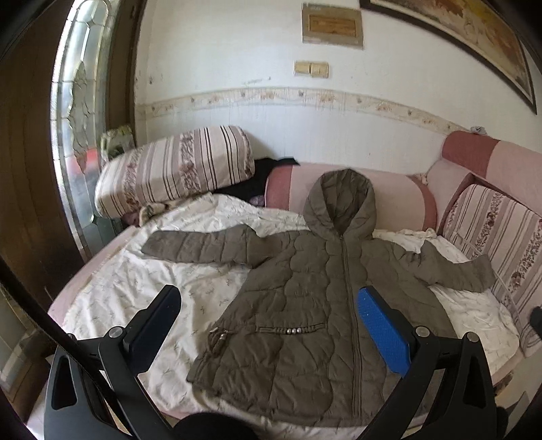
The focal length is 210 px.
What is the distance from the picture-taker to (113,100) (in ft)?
2.493

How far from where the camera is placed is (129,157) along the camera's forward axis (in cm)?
81.8

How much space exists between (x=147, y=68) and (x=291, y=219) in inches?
52.39

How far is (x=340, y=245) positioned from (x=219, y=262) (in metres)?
0.381

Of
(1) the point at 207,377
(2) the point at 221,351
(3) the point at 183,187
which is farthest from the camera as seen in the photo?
(3) the point at 183,187

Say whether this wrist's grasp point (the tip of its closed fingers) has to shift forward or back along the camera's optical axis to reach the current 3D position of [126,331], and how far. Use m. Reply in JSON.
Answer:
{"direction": "back", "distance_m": 0.068}

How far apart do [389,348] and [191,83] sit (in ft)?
4.315

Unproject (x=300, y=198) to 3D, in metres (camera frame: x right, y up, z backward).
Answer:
(0.123, 0.112, -0.823)

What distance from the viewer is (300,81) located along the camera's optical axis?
857mm

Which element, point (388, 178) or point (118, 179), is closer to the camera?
point (118, 179)

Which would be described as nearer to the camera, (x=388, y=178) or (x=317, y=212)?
(x=317, y=212)

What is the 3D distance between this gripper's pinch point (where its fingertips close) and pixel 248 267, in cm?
43.0

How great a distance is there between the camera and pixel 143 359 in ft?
0.198

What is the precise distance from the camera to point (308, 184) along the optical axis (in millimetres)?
829

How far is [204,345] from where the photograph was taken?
1.041 ft

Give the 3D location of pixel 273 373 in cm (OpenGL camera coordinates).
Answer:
(0.6, -23.1, -26.8)

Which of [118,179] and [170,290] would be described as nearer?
[170,290]

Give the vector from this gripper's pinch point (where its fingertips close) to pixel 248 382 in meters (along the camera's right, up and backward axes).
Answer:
(-0.031, -0.199, -0.117)

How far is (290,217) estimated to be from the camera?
82.9cm

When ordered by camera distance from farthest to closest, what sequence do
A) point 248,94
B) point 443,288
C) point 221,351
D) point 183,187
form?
point 248,94 → point 183,187 → point 443,288 → point 221,351

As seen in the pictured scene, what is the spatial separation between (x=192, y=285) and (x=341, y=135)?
3.125 ft

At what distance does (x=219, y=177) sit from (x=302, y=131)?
49.3 cm

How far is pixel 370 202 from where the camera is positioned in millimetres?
697

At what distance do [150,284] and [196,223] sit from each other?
34.3cm

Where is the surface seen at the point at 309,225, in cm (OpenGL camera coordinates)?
(14.0, 0.3, -73.6)

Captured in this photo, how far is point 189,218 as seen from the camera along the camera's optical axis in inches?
31.05

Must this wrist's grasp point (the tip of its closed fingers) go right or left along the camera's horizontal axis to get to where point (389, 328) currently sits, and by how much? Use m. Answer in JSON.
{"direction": "right", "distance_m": 0.051}
